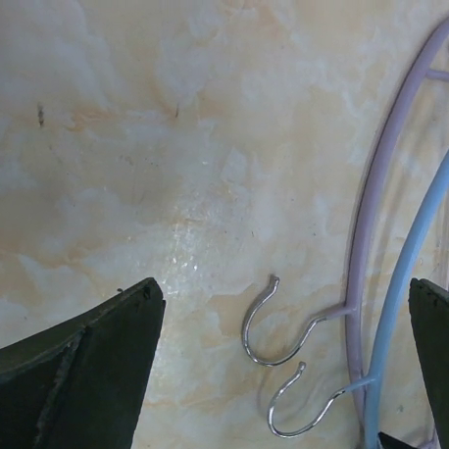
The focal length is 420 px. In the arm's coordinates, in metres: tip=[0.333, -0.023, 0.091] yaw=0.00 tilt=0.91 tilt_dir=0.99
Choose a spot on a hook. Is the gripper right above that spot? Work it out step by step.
Hook: at (271, 288)
Going straight down, the gripper lands at: (193, 254)
Gap right in the picture ≈ 0.049 m
Gap up in the picture ≈ -0.027 m
Picture right, in the arm's axes = (cos(yaw), sin(yaw)) = (cos(0.00), sin(0.00)) = (1.000, 0.000)
Picture up, in the arm's axes = (-sin(yaw), cos(yaw)) = (0.000, 1.000)
Move = gap right × picture right + gap up × picture up = 0.049 × (1.000, 0.000) + (-0.027) × (0.000, 1.000) = (0.049, -0.027) m
New position = tip + move = (0.333, -0.023) + (0.049, -0.027) = (0.382, -0.050) m
Length of the move = √(0.049² + (-0.027)²) = 0.056 m
Lined up (within 0.02 m)? 0.056 ≥ 0.02, so no
